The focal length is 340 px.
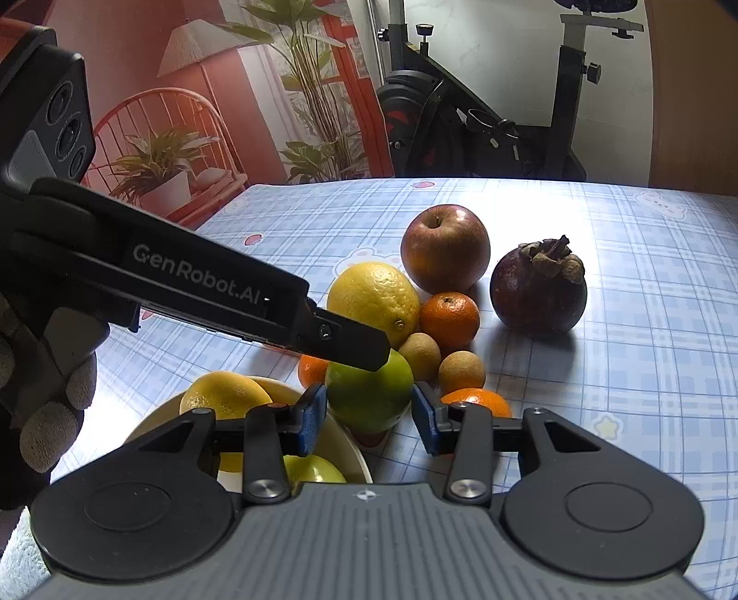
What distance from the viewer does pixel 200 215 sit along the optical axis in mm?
821

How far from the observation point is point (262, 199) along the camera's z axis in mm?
524

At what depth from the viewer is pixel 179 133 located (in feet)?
2.27

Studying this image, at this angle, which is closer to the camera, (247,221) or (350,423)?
(350,423)

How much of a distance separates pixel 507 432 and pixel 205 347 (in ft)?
0.88

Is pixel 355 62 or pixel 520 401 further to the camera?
pixel 355 62

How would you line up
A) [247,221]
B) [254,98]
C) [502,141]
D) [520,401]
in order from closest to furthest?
[520,401] → [247,221] → [502,141] → [254,98]

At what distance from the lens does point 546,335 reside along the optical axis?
17.9 centimetres

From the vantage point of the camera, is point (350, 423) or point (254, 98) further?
point (254, 98)

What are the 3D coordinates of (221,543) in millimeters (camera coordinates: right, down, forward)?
(-22, 37, 40)

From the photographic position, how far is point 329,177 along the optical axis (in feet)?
3.30

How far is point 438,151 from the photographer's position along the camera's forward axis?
1056mm

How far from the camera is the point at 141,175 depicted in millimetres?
675

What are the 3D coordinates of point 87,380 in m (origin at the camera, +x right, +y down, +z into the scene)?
(-0.104, 0.028, 0.095)

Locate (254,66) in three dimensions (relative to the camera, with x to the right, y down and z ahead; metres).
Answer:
(-0.297, -0.638, 0.722)

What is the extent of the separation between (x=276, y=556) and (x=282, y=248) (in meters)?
0.36

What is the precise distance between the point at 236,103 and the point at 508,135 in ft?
2.24

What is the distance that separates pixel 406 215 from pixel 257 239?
7.36 inches

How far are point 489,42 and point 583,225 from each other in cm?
107.0

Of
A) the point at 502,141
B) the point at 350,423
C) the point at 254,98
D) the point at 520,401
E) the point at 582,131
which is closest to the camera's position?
the point at 350,423

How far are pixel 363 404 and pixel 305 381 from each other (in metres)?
0.07

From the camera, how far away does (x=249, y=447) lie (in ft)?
0.23

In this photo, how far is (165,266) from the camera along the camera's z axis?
6.8 centimetres
